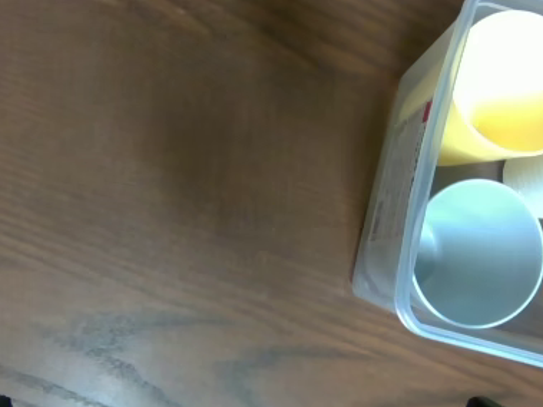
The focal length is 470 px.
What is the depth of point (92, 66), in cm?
30.2
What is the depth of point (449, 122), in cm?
24.3
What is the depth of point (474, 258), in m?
0.282
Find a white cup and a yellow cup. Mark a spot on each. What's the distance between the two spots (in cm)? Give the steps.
White cup: pixel (479, 270), depth ≈ 27.7 cm
Yellow cup: pixel (520, 92), depth ≈ 26.5 cm
Offset in the image plane ≈ 10.4 cm
Depth offset = 27.7 - 26.5 = 1.2 cm
Straight-line distance = √(offset in the image plane² + depth offset²) = √(10.4² + 1.2²) = 10.5 cm
